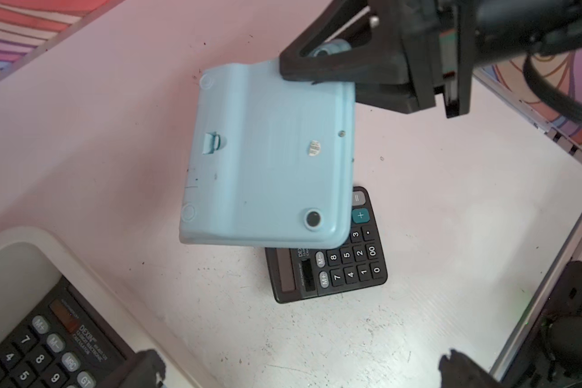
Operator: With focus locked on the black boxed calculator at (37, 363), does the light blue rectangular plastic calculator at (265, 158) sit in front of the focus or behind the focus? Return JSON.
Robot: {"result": "in front of the focus"}
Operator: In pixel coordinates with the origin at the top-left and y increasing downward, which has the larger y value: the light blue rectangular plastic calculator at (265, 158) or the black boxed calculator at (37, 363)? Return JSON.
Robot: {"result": "the black boxed calculator"}
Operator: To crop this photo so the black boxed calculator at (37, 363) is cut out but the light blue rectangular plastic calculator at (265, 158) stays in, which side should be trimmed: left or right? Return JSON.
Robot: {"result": "left"}
